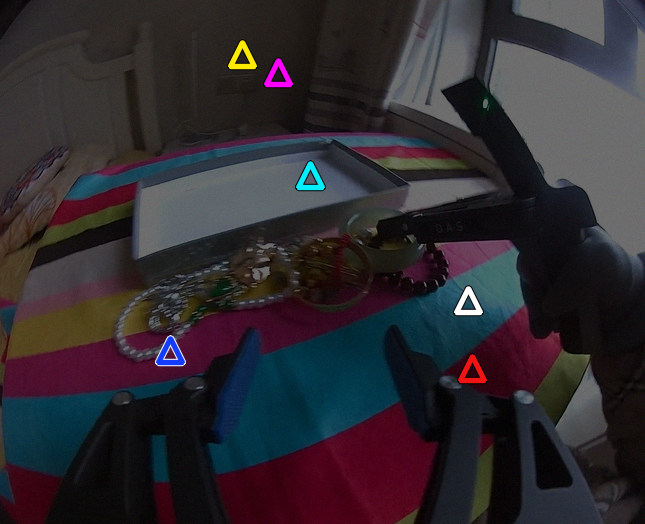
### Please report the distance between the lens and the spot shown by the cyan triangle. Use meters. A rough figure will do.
0.34 metres

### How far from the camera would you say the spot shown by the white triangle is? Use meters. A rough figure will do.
0.21 metres

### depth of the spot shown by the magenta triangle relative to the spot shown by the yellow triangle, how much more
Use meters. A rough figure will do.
0.12 metres

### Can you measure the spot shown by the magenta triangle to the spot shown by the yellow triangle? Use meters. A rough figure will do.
0.18 metres

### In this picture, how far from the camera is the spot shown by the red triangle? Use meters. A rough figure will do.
0.16 metres

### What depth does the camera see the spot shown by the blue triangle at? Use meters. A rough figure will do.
0.15 metres

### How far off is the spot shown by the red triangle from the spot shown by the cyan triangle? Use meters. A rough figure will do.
0.29 metres

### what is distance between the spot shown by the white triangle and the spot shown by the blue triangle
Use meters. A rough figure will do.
0.24 metres

